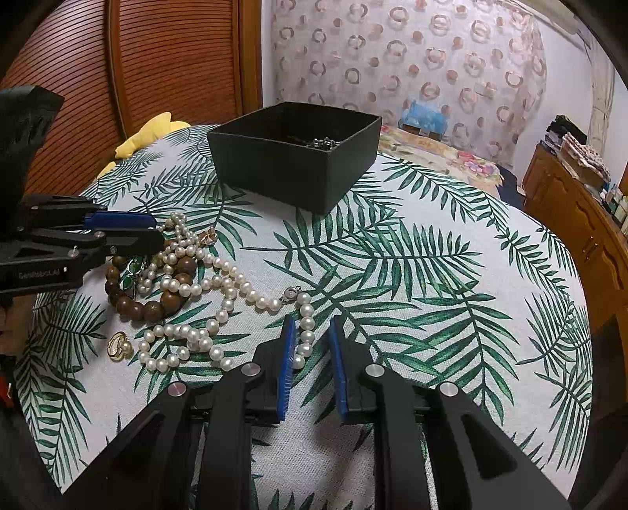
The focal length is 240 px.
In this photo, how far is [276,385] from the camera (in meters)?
0.074

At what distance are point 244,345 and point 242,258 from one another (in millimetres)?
63

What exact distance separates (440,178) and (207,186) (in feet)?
0.852

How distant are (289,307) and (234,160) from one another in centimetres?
14.1

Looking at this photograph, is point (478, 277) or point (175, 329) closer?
point (175, 329)

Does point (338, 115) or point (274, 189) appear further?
point (338, 115)

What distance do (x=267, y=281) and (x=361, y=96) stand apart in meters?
2.076

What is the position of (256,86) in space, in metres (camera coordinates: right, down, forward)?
(-0.520, -1.656, 1.758)

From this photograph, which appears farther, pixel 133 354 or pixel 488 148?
pixel 488 148

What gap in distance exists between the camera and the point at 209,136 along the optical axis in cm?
18.5

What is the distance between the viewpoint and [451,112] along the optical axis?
1378 millimetres

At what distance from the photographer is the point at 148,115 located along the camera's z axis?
2.218 feet

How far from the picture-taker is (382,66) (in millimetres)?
1358

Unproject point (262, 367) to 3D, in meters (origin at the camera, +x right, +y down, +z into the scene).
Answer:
(-0.018, 0.036, 0.079)

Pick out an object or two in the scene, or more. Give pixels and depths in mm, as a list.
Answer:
- desk (432, 314): 135 mm

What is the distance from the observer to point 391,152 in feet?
3.139

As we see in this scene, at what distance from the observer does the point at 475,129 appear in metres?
1.347

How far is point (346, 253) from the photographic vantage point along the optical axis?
16.6 centimetres
